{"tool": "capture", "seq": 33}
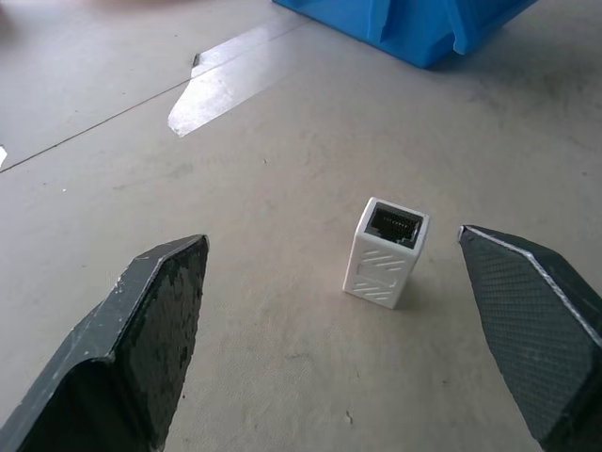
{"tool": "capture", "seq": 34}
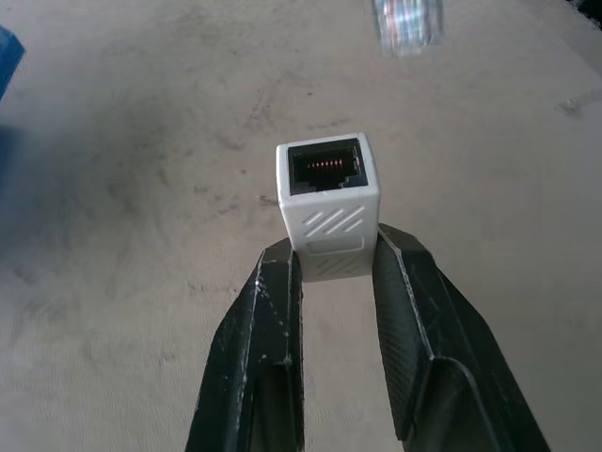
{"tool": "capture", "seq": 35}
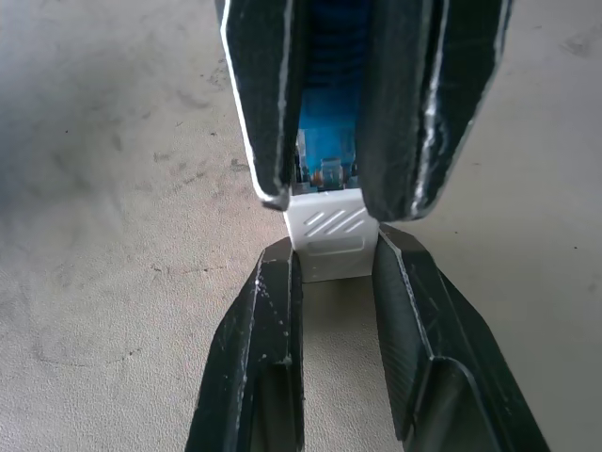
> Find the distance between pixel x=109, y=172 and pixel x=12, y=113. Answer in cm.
Around 4.9 cm, point to point.
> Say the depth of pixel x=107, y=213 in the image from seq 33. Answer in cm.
Roughly 16.6 cm from the viewpoint.
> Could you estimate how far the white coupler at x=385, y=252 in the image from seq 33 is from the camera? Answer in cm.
Somewhere near 11.4 cm.
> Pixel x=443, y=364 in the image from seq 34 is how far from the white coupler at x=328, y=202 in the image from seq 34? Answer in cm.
Somewhere around 3.7 cm.
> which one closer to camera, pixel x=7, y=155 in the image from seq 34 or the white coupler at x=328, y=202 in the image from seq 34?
The white coupler at x=328, y=202 in the image from seq 34 is the nearer one.
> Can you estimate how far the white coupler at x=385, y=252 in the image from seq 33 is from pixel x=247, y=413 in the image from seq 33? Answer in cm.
It's about 6.5 cm.
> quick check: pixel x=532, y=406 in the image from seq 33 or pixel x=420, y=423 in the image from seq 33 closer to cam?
Pixel x=532, y=406 in the image from seq 33 is nearer the lens.
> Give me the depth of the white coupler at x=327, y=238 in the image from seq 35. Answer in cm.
The depth is 8.5 cm.
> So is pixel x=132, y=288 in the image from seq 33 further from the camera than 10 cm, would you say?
No
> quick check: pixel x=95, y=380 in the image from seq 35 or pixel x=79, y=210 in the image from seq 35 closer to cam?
Pixel x=95, y=380 in the image from seq 35 is closer to the camera.
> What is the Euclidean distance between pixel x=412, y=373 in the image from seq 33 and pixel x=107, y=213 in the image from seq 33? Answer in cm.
It comes to 14.2 cm.
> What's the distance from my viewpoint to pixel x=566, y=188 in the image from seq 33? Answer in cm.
Roughly 16.9 cm from the viewpoint.
